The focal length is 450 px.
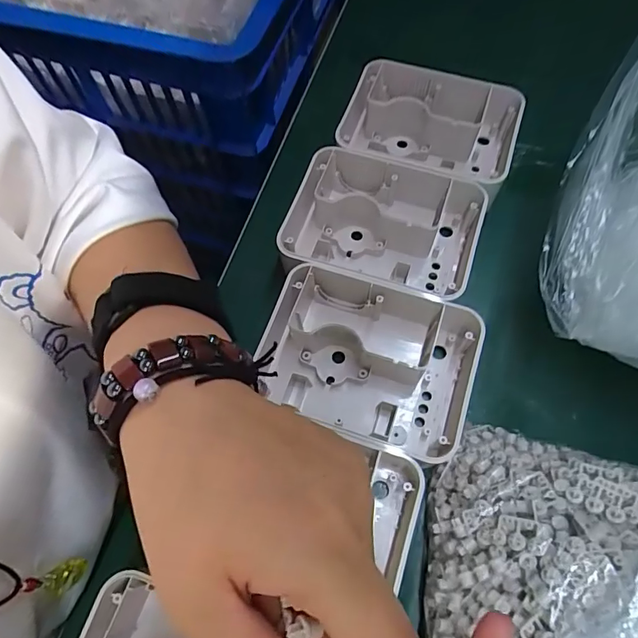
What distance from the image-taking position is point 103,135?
0.932ft

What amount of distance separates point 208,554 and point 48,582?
14.4 centimetres

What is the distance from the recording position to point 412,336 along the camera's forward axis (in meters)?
0.309

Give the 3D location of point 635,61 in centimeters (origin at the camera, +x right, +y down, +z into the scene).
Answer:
(15.9, -12.8, 22.5)

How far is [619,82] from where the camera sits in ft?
0.747

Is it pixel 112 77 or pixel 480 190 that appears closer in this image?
pixel 480 190

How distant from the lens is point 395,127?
366 mm

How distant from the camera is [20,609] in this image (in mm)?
197

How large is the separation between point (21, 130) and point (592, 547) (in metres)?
0.312

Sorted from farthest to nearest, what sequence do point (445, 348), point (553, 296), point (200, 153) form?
point (200, 153) → point (445, 348) → point (553, 296)

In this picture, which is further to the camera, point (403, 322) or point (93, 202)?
point (403, 322)

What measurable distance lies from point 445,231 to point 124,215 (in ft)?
0.735

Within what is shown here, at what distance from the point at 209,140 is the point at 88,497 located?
0.314m

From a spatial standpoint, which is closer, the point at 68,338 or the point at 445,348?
the point at 68,338

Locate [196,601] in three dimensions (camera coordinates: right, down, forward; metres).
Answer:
(-0.035, 0.081, 0.126)

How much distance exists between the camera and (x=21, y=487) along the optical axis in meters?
0.187

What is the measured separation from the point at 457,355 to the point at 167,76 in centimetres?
30.3

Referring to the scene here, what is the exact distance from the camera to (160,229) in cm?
25.4

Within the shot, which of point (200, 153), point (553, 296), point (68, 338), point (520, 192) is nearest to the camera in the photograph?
point (553, 296)

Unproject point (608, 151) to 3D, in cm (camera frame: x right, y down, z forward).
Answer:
(15.3, -8.8, 23.7)

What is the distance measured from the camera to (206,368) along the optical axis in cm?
16.5

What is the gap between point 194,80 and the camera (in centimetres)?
34.7

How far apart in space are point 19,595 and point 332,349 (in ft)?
0.675
